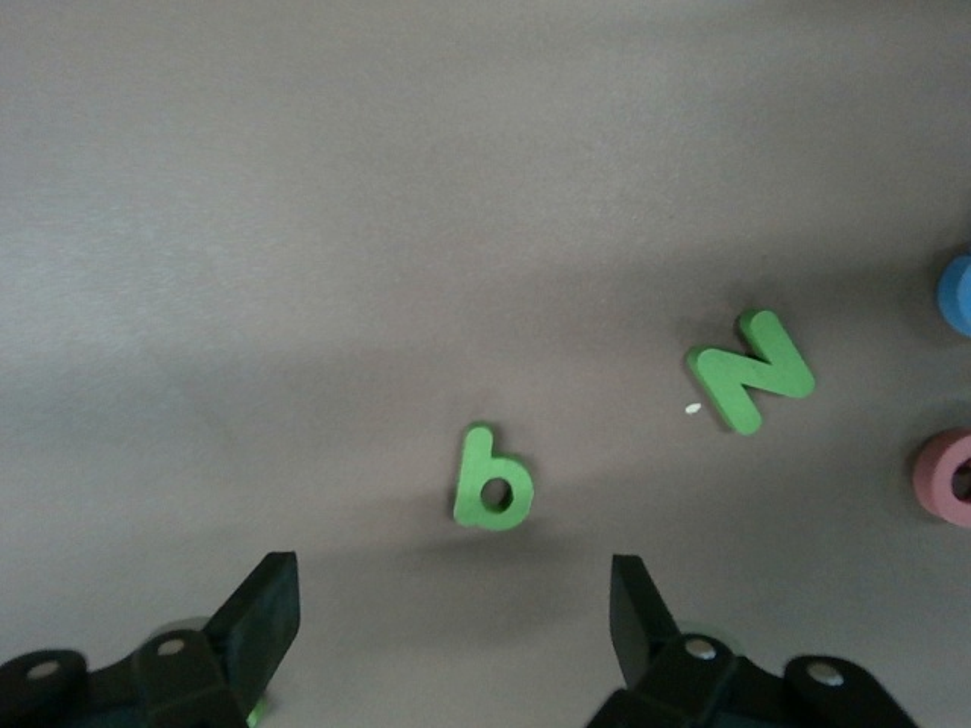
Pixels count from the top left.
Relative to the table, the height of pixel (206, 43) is 0.0 cm.
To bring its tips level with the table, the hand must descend 3.1 cm.
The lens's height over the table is 18.5 cm.
